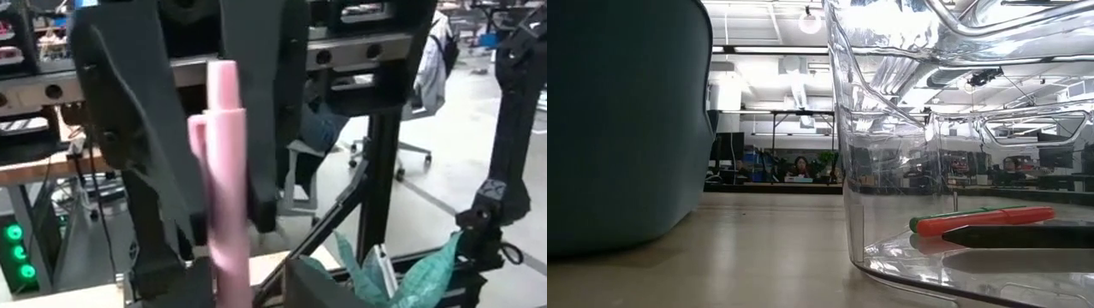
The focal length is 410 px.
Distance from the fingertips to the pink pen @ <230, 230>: 0.018 meters.
